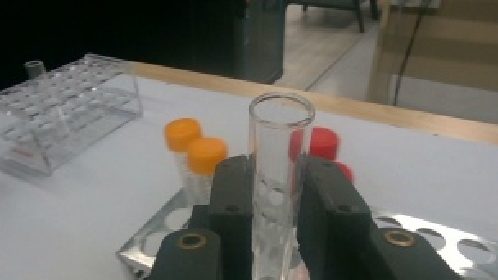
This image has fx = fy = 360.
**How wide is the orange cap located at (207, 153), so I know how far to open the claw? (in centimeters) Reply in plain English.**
1.8 centimetres, roughly.

